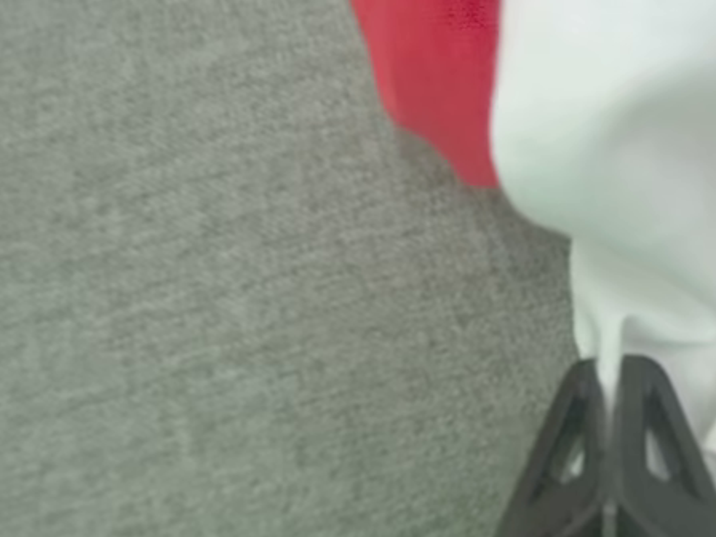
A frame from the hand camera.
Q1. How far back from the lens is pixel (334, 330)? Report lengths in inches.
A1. Depth: 4.5 inches.

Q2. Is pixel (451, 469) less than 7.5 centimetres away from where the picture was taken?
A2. No

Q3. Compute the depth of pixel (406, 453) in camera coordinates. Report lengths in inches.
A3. It's about 4.1 inches away.

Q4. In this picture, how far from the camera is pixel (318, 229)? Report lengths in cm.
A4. 12.0 centimetres or so.

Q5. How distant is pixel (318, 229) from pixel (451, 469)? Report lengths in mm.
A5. approx 40 millimetres

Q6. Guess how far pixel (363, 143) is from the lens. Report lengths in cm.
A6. It's 12.3 centimetres away.

